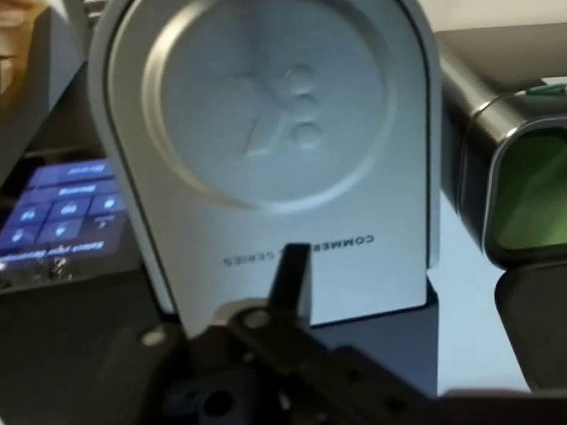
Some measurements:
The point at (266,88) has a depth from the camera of 19.0 cm.
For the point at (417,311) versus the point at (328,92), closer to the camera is the point at (328,92).
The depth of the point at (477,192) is 38.0 cm.
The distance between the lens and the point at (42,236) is 25.7 cm.
